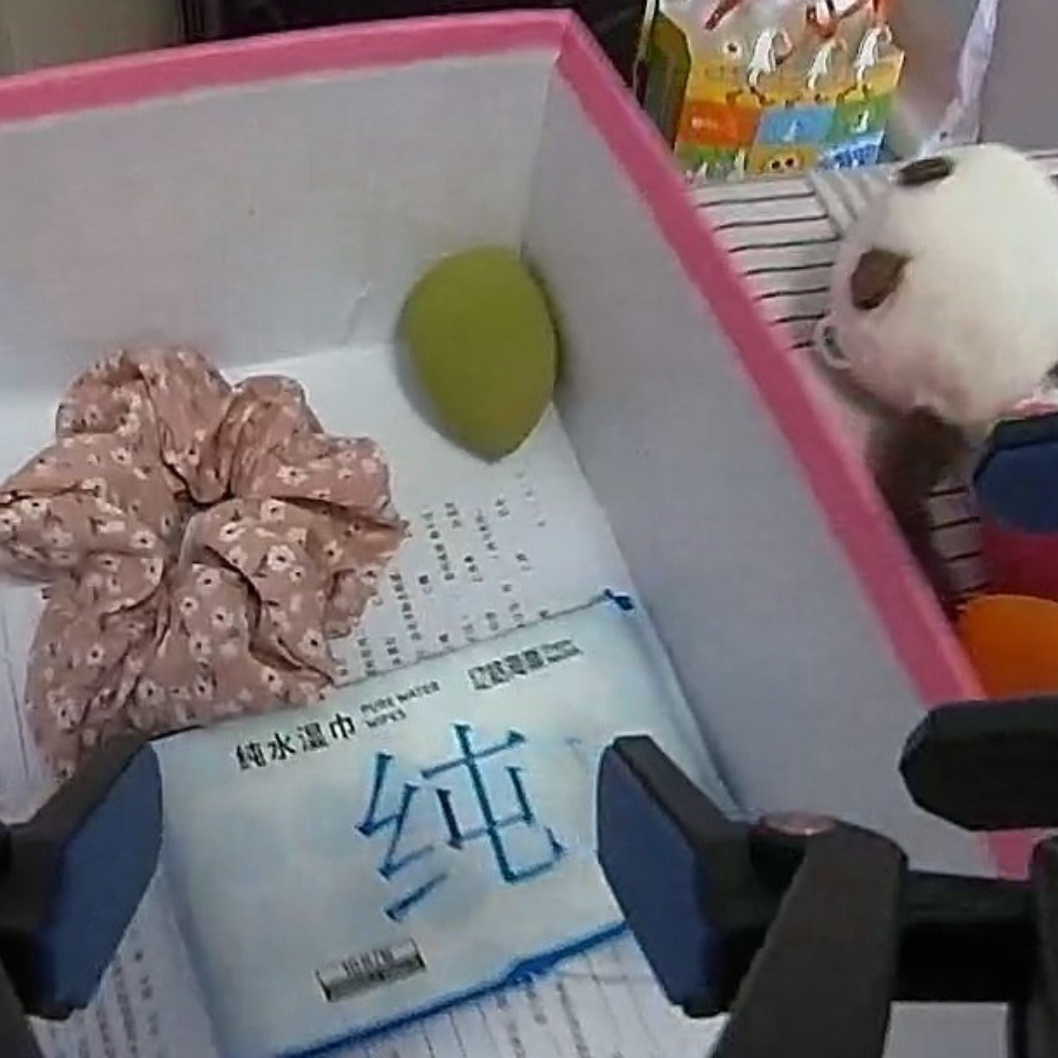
Need depth of the orange ball at 1029,649 from the camera. Use a full sentence. The orange ball at 1029,649 appears at a camera distance of 0.285 m.
The pinkish cloth at 200,540 — how wide is it in reality? Use a full sentence. Width-wise, the pinkish cloth at 200,540 comes in at 0.087 m.
Q: distance between the pinkish cloth at 200,540 and the white plush at 961,273? Use a full sentence. The direct distance between the pinkish cloth at 200,540 and the white plush at 961,273 works out to 0.214 m.
